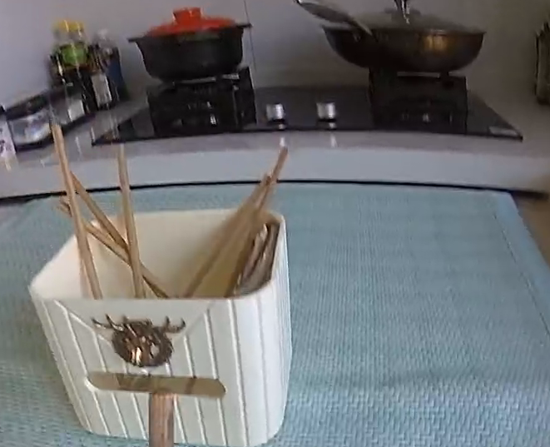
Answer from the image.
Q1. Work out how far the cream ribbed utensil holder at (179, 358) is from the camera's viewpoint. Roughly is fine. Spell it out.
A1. Thirty centimetres

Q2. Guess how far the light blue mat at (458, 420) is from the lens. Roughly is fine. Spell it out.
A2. Thirty-four centimetres

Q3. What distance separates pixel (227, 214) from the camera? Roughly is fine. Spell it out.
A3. Thirty-nine centimetres

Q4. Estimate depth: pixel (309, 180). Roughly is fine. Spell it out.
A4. Seventy-six centimetres

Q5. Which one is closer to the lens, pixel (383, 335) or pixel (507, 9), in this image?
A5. Pixel (383, 335)

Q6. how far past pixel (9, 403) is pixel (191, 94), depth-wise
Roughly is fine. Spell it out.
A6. Sixty-two centimetres

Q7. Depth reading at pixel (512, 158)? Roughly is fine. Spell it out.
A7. Sixty-nine centimetres

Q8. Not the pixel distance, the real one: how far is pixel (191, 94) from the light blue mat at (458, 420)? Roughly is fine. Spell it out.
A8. Eighty-two centimetres

